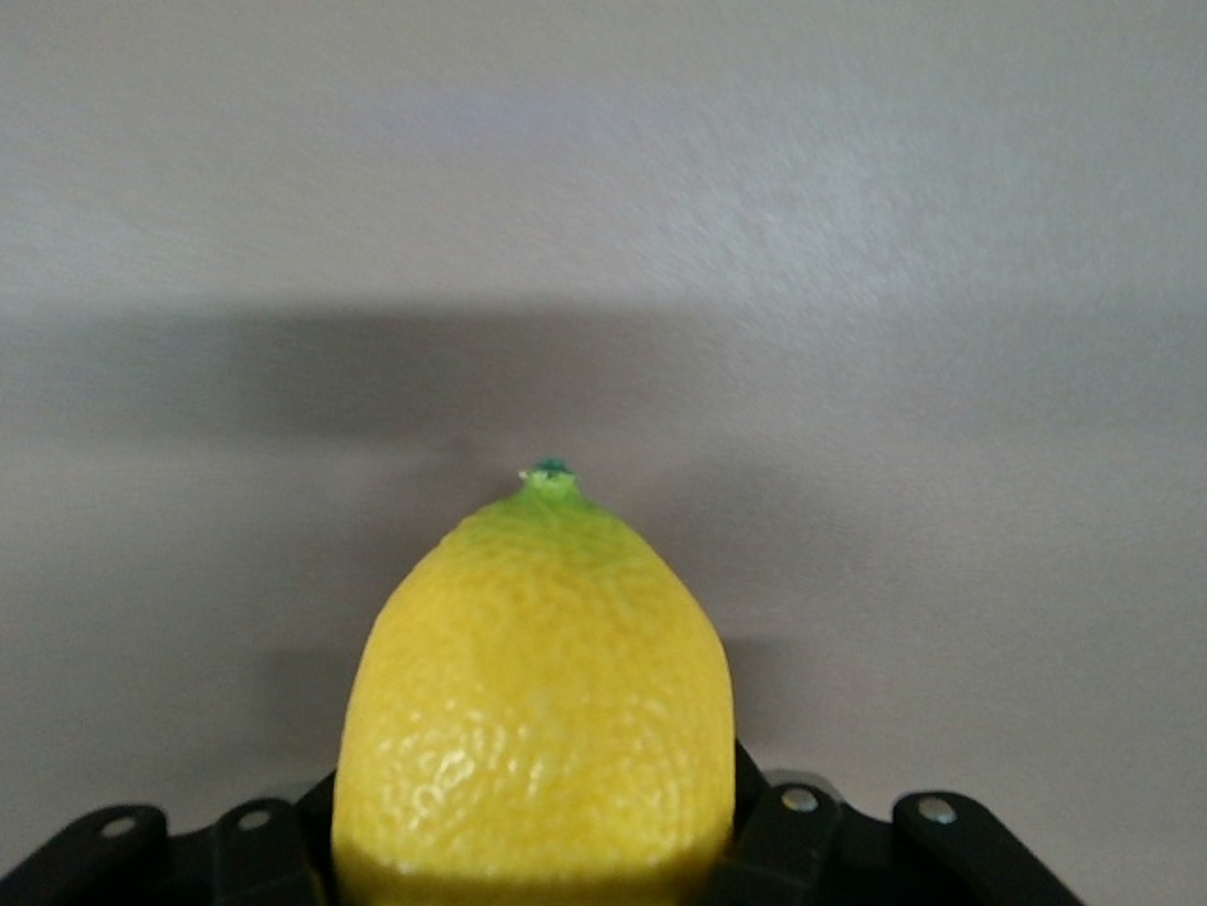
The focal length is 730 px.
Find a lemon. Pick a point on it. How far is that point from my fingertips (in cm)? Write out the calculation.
Where the fingertips would meet: pixel (559, 721), depth: about 16.4 cm
Lemon: pixel (538, 744), depth: about 9.2 cm
Forward = object depth - fingertip depth = 9.2 - 16.4 = -7.2 cm
Right of the fingertips: about 0.2 cm
Down from the fingertips: about -2.3 cm
Distance = sqrt(forward^2 + right^2 + down^2) = sqrt((-7.2)^2 + 0.2^2 + (-2.3)^2) = 7.6 cm
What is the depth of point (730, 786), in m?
0.107
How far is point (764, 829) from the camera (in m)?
0.101
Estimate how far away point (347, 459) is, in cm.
16.5
